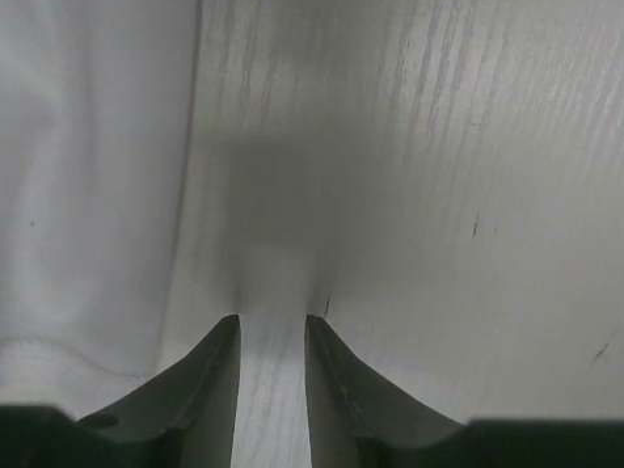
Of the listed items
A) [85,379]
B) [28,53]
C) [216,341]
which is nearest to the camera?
[216,341]

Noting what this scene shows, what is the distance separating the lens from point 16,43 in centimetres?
13.9

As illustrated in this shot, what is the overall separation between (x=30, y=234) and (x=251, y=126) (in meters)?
0.076

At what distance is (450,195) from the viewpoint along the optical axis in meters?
0.144

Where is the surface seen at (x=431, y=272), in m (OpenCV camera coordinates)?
(0.035, 0.011, 0.152)

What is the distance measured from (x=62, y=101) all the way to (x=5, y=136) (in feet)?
0.068

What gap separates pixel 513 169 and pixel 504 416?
0.266 ft

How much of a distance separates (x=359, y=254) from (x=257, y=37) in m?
0.065

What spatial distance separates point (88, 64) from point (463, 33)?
9.6cm

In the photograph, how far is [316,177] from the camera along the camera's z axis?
0.143 meters

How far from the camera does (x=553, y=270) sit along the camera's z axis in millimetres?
151

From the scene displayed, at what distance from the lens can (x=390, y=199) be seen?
0.476 ft

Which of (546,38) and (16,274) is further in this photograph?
(16,274)

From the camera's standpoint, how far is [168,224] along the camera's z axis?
149 mm

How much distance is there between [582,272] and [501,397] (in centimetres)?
4.7

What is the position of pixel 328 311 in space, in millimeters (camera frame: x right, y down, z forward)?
(5, 23, 157)

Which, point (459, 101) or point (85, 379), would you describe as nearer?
point (459, 101)

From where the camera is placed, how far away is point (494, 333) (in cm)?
15.9

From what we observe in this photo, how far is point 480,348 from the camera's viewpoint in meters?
0.161

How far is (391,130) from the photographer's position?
0.139m

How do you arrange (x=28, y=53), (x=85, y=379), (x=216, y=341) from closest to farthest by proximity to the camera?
(x=216, y=341)
(x=28, y=53)
(x=85, y=379)

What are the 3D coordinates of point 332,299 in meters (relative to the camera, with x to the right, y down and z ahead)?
(0.006, 0.020, 0.156)
